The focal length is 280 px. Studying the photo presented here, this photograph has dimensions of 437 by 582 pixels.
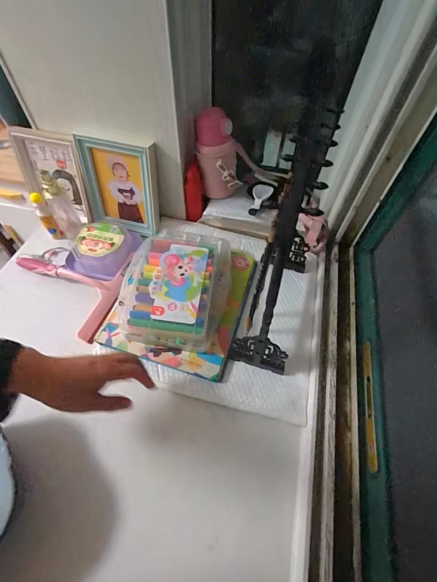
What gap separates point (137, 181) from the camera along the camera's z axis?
1.926 feet

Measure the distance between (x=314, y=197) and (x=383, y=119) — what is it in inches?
8.89

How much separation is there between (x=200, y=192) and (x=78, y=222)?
297mm

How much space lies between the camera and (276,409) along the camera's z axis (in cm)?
45.0

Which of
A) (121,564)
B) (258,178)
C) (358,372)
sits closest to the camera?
(121,564)

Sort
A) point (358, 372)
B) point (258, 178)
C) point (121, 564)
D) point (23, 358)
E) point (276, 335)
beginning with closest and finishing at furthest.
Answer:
point (23, 358) → point (121, 564) → point (358, 372) → point (276, 335) → point (258, 178)

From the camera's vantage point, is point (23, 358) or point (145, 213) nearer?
point (23, 358)

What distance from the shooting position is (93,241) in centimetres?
58.6

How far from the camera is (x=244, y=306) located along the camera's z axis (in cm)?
55.8

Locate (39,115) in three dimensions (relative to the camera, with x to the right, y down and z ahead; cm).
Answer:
(-48.6, -47.6, 74.6)

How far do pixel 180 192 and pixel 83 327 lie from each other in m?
0.348

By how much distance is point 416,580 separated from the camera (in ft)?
0.938

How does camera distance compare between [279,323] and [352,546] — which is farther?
[279,323]

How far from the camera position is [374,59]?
1.440 ft

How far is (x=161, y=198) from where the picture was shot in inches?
24.38

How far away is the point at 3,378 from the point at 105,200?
1.509 feet

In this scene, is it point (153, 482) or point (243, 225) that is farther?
point (243, 225)

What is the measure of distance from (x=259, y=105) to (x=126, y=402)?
58.3 centimetres

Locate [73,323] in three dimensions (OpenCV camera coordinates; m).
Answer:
(-0.288, 0.065, 0.547)

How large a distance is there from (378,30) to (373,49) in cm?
2.4

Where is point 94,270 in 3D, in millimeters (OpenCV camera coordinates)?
(-268, -45, 594)

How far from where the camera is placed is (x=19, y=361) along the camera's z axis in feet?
1.034

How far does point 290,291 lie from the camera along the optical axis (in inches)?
23.12
